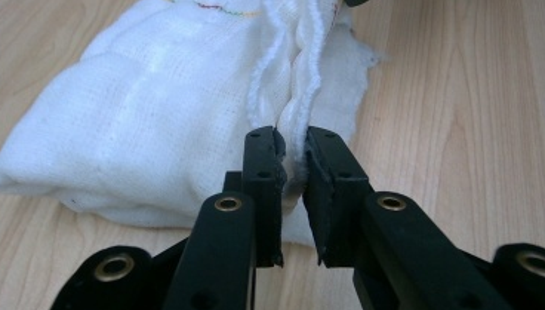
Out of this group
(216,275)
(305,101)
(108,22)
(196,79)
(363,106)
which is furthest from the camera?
(108,22)

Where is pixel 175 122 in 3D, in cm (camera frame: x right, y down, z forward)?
(-3.4, -1.1, 11.1)

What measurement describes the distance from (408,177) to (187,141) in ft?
0.33

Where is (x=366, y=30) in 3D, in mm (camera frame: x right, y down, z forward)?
(56, -74, 194)

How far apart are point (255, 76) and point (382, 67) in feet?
0.33

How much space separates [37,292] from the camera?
0.416 ft

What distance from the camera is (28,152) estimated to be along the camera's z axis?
106 mm

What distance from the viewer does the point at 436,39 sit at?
18.9 cm

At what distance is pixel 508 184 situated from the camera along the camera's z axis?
0.473 feet

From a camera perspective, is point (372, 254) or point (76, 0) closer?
point (372, 254)

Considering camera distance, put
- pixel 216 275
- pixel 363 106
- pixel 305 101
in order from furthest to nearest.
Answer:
pixel 363 106 > pixel 305 101 > pixel 216 275

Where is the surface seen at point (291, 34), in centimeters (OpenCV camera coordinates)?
(0.7, -4.3, 11.7)

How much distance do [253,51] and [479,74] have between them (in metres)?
0.13

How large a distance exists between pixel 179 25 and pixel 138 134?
62 millimetres

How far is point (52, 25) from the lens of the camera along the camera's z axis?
8.04 inches

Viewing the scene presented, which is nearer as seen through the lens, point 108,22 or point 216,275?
point 216,275

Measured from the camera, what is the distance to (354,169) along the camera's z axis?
78mm

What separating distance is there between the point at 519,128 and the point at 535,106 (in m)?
0.02

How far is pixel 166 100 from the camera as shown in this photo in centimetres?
11.6

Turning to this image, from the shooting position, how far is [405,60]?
0.597 ft

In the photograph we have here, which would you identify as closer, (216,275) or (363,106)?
(216,275)

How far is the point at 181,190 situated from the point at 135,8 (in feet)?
0.35

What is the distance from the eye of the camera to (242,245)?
0.06m
